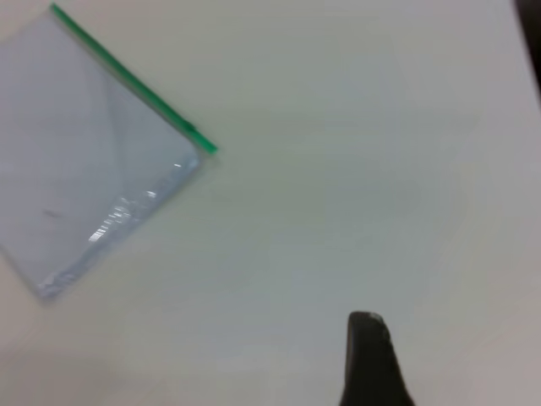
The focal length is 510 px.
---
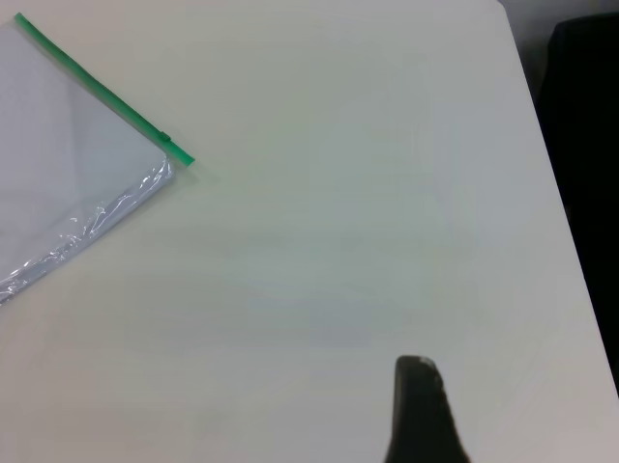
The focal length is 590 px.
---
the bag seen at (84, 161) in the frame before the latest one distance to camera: 52 centimetres
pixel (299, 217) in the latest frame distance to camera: 50 centimetres
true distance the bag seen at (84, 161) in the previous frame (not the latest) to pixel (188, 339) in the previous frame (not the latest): 21 centimetres
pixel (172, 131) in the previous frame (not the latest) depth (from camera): 53 centimetres
